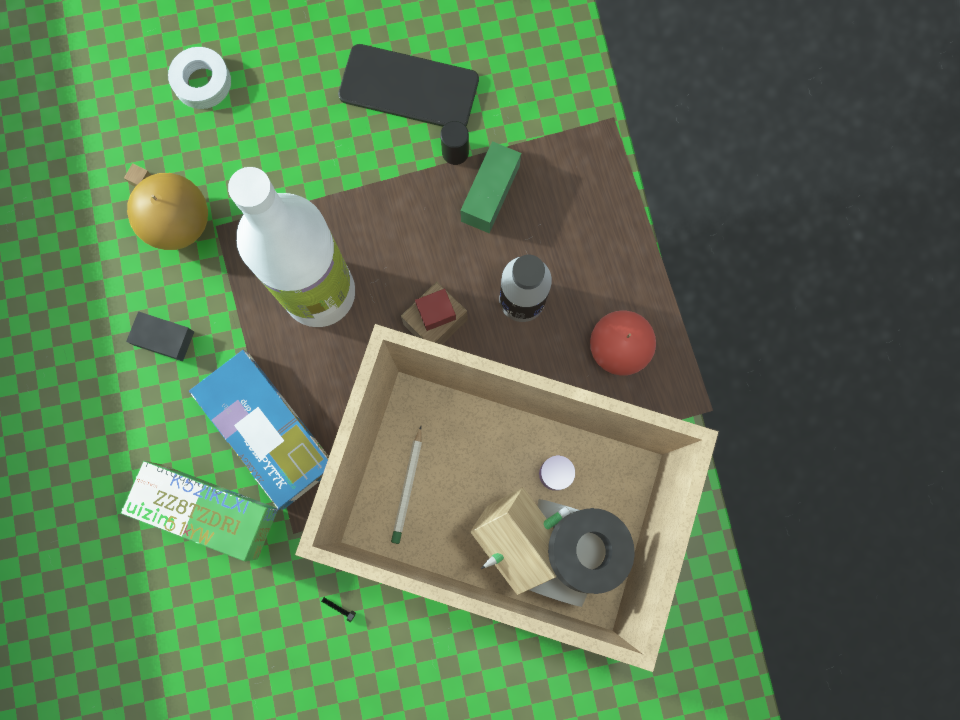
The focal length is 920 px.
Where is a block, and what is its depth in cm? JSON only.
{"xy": [160, 336], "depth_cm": 92.5}
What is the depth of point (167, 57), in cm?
100.1
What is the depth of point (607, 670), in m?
0.892
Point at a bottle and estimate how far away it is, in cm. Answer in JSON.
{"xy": [524, 288], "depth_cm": 85.3}
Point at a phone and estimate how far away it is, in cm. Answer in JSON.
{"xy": [408, 86], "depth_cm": 98.9}
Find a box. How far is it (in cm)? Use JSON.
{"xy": [262, 429], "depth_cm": 90.3}
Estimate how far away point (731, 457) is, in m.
1.797
